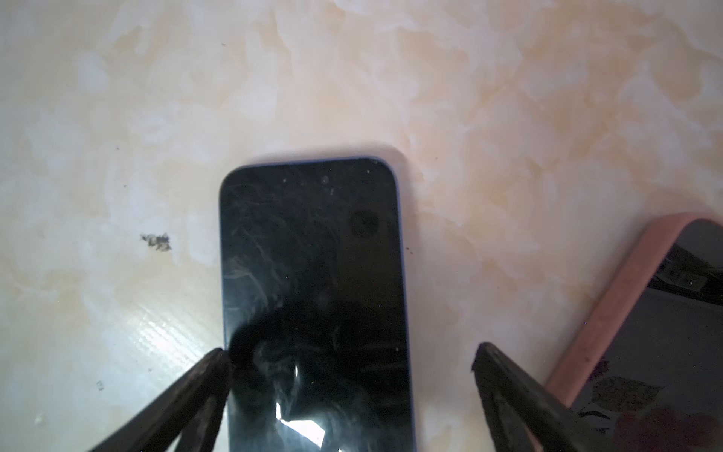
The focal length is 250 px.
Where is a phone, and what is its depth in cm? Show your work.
Position in the image: (314, 309)
Edges: (223, 312), (404, 303)
Size in pixels = sqrt((404 - 223)^2 + (312 - 303)^2) = 181 px
Real size ≈ 6.9 cm
Distance = focal length * real size / size in pixels = 250 * 6.9 / 181 = 9.5 cm
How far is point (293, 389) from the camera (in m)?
0.097
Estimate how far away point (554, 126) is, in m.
0.110
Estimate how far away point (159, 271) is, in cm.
10.6
